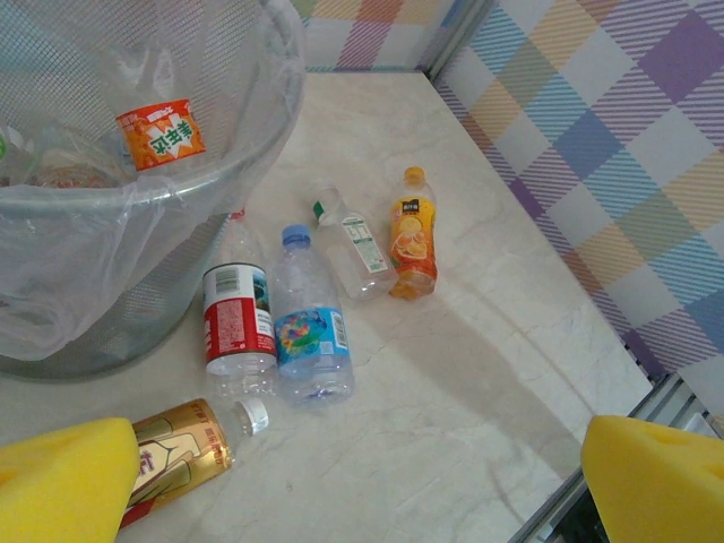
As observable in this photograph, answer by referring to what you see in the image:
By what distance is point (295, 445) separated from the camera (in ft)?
1.393

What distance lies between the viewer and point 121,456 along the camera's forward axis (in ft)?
0.288

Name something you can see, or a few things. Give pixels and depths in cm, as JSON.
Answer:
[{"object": "gold-labelled bottle", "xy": [187, 441], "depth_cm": 32.8}, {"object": "bin", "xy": [147, 226], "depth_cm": 18.5}]

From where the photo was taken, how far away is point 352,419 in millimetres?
462

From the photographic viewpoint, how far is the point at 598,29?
2.301 ft

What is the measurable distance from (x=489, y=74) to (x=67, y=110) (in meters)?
0.748

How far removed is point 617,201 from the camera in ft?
2.453

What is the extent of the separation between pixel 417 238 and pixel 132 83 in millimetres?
347

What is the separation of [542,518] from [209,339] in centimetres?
41.8

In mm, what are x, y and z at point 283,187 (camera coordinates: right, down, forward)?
(-95, -112, 583)

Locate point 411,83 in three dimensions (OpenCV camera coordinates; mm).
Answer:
(108, -367, 856)

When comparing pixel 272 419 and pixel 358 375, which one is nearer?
pixel 272 419

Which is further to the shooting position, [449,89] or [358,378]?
[449,89]

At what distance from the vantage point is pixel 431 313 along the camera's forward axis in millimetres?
581

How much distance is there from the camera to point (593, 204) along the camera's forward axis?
0.778m

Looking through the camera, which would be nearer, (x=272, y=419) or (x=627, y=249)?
(x=272, y=419)

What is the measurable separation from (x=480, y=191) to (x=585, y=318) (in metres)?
0.270

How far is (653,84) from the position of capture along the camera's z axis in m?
0.666
